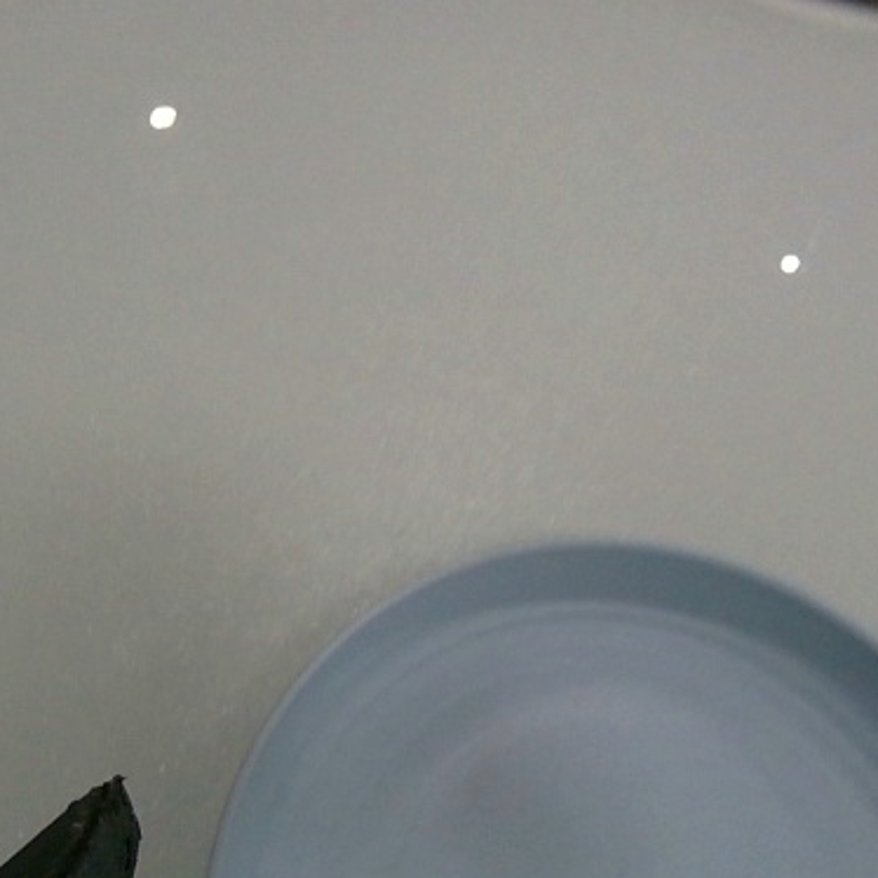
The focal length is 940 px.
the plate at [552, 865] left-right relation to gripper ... right
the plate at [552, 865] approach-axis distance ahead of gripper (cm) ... 9.1
